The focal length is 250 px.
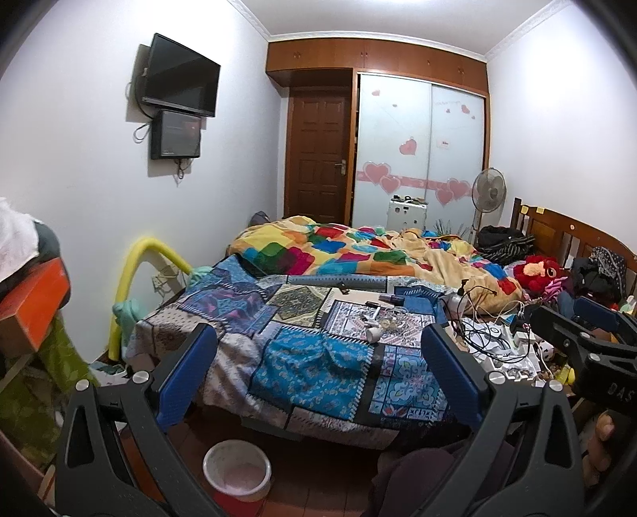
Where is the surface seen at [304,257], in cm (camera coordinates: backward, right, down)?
(-106.9, -6.4, 0.5)

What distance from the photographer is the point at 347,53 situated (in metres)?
1.895

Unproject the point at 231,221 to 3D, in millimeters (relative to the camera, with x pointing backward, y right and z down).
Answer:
(-2092, -784, -314)

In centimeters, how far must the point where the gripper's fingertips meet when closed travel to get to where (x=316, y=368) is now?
44.9

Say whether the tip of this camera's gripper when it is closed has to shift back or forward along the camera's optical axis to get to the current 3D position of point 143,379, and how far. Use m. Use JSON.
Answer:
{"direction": "back", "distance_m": 0.065}

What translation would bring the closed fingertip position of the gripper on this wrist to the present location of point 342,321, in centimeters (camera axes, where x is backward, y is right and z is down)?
(-52.9, 6.6, 14.5)

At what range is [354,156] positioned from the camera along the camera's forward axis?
2.306m

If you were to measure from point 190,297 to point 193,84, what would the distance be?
1.316 m

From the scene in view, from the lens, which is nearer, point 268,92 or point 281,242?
point 281,242

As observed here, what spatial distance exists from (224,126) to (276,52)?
1.294 metres

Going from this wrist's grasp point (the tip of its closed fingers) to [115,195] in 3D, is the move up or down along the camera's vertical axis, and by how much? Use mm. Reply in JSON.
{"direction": "up", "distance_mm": 328}

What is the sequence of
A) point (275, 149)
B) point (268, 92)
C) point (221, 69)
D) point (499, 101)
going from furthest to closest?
point (275, 149), point (268, 92), point (499, 101), point (221, 69)

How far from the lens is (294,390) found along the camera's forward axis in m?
0.483

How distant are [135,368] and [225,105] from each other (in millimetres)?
1910

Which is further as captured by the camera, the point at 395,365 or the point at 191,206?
the point at 191,206

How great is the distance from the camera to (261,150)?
2473 mm

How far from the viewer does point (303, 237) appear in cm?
120.7

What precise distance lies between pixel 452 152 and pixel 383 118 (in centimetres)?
80.6

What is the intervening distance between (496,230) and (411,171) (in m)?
1.162

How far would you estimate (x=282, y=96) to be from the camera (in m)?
2.709

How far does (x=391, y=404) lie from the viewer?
464 mm

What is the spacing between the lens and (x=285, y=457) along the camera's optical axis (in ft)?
2.008

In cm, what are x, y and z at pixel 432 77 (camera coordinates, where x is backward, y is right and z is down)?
(-183.1, 118.5, -186.8)

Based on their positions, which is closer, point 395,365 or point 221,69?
point 395,365

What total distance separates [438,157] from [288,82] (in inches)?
78.53

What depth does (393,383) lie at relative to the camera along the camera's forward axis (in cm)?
49.3

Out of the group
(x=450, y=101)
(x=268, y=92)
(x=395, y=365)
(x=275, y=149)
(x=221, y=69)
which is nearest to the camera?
(x=395, y=365)
